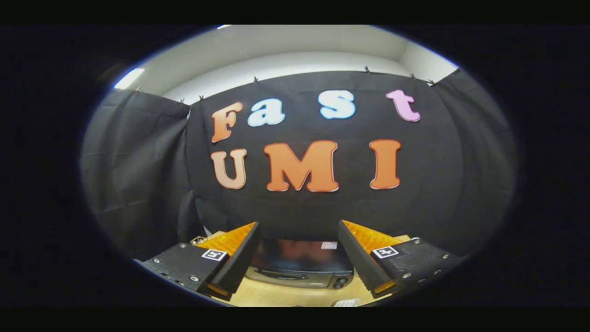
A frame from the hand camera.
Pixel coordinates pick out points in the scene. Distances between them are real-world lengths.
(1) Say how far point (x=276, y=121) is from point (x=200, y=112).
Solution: Around 677 millimetres.
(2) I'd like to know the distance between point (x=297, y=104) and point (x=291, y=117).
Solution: Around 88 millimetres.
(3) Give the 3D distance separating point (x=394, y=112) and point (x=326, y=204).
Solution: Around 639 millimetres.
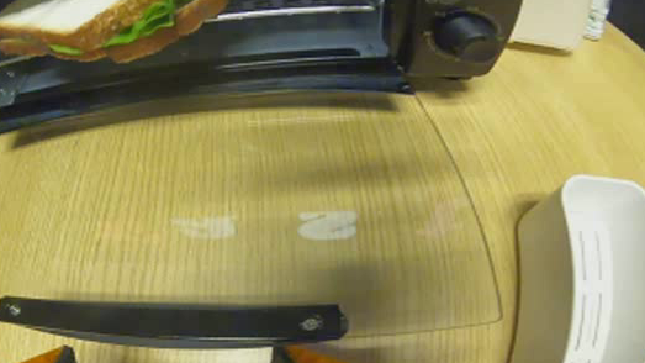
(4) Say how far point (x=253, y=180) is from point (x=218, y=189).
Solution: Around 19 millimetres.
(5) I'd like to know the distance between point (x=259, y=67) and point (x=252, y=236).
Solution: Around 120 millimetres.
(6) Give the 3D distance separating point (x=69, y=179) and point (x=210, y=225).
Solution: Around 100 millimetres.
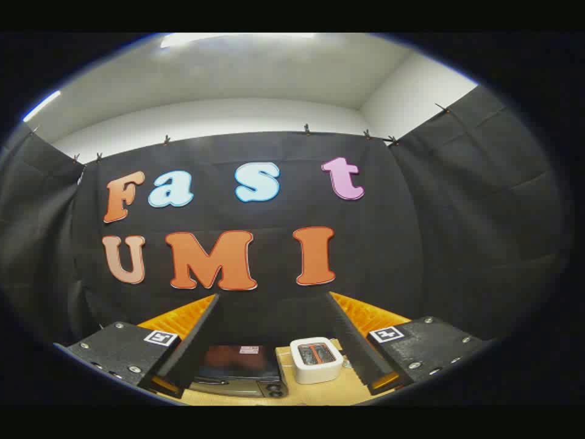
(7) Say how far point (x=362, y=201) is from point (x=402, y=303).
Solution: Around 583 millimetres.
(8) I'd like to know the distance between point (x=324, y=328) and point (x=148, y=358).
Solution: Around 794 millimetres.
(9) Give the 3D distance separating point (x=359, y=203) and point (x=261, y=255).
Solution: Around 492 millimetres.
